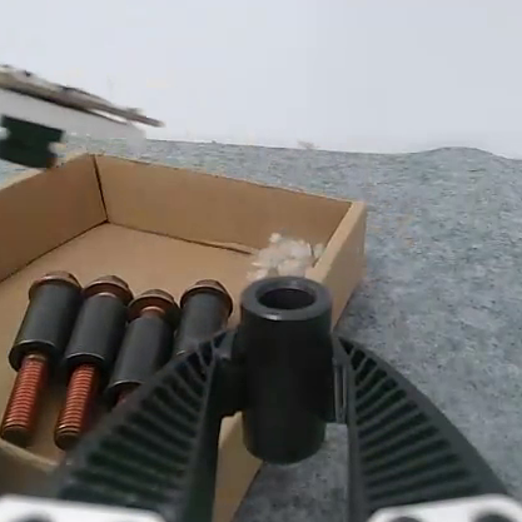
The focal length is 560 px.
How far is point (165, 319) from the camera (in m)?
0.215
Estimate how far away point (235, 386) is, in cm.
11.2
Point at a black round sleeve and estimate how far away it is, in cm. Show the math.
Pixel: (286, 398)
Edge pixels: (280, 277), (288, 462)
Span in pixels = √((288 − 280)² + (462 − 277)²) = 185 px
True span ≈ 3.8 cm
Distance = focal length × true span ÷ span in pixels = 560 × 3.8 ÷ 185 = 11.5 cm
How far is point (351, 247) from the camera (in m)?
0.229
